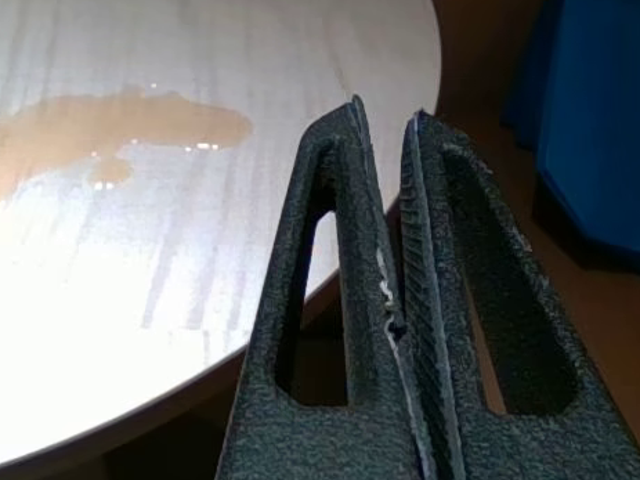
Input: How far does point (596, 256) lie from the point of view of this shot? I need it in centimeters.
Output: 76.3
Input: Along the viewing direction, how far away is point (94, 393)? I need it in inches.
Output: 13.3
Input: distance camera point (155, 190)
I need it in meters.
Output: 0.410
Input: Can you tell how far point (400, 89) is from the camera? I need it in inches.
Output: 18.2
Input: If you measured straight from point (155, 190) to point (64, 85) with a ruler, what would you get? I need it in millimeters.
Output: 96
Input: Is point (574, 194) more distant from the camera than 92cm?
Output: no
